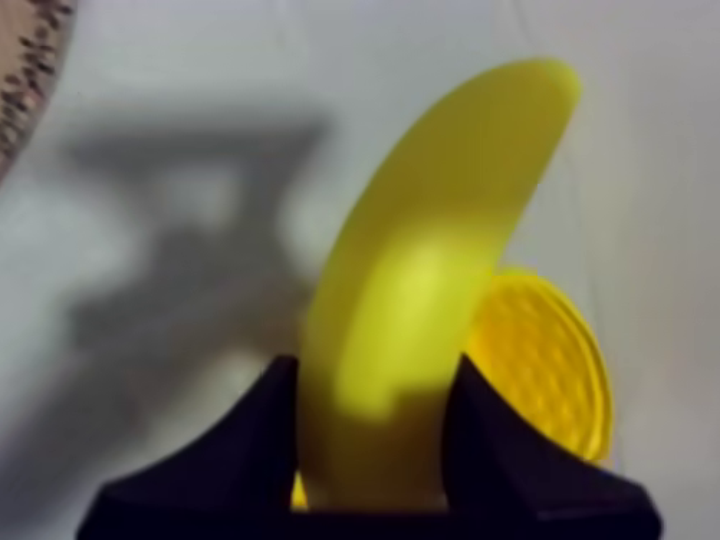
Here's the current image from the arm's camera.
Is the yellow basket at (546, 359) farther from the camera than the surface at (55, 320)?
Yes
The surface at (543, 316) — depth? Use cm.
31.7 centimetres
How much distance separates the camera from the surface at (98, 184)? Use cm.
28.0 centimetres
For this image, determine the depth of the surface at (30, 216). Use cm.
26.4 centimetres
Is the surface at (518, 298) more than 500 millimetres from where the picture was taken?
No
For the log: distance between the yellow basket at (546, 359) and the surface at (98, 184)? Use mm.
292 millimetres
